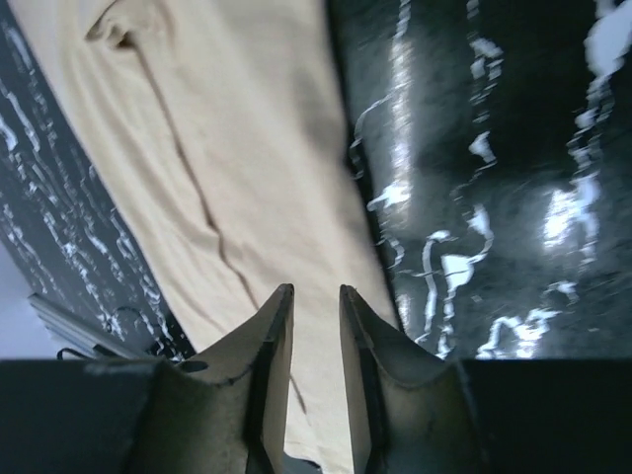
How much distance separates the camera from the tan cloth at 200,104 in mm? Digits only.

214

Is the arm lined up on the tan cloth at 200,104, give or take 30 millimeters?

no

